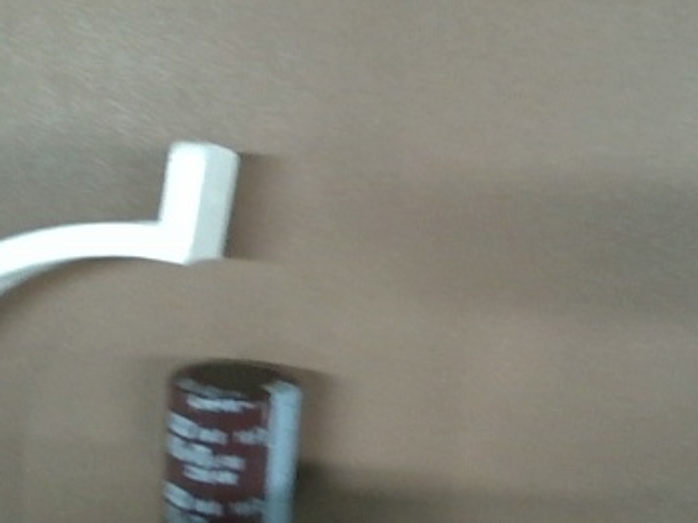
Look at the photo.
dist the capacitor near (x=227, y=473) to the point at (x=466, y=167), in mm?
87
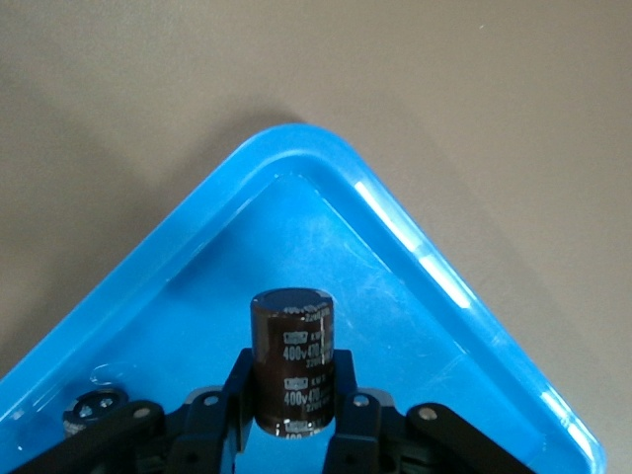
dist the point at (x=359, y=454) to the cylindrical dark capacitor near (x=290, y=357), in mm?
43
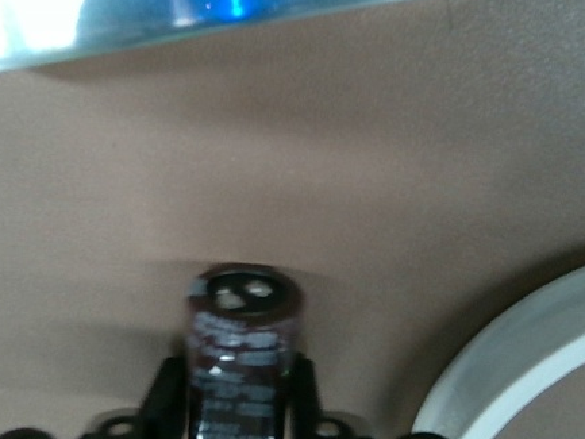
dist the point at (x=14, y=112) to the electrolytic capacitor near (x=237, y=388), in mm?
88
